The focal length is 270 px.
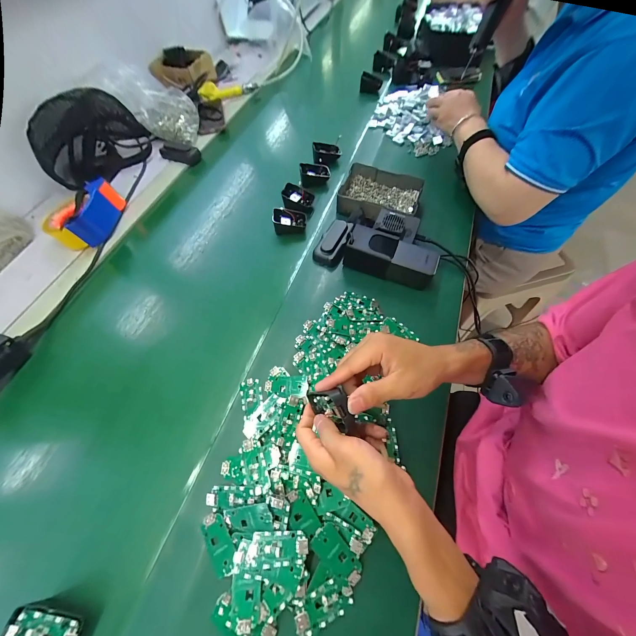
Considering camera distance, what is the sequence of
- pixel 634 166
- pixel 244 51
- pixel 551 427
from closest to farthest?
pixel 551 427, pixel 634 166, pixel 244 51

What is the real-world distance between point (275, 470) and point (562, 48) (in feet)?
2.57

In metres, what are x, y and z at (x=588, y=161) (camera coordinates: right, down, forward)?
(0.405, -0.234, 0.401)

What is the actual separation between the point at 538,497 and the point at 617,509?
94mm

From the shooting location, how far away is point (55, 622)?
0.936 ft

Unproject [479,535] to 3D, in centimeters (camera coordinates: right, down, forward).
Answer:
(22.1, 29.8, 36.7)

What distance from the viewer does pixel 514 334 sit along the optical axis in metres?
0.36

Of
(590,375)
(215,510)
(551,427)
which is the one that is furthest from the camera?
(215,510)

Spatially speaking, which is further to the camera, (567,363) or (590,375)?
(567,363)

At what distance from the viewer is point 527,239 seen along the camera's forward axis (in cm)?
60.6

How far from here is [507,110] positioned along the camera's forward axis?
49.7cm

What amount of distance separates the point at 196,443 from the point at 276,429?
391 millimetres

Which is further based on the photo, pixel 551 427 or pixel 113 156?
pixel 113 156

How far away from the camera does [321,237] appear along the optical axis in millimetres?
517

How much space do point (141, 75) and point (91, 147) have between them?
8.97 inches

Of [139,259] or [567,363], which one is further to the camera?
[139,259]

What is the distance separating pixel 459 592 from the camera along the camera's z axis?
207 mm

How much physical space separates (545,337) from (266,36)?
4.754 feet

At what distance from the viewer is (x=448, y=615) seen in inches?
7.90

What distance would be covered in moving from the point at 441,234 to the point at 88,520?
904 millimetres

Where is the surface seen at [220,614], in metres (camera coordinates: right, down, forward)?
(-0.104, 0.316, 0.286)

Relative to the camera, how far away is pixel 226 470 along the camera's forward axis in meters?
0.35

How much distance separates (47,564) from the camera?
1.495ft
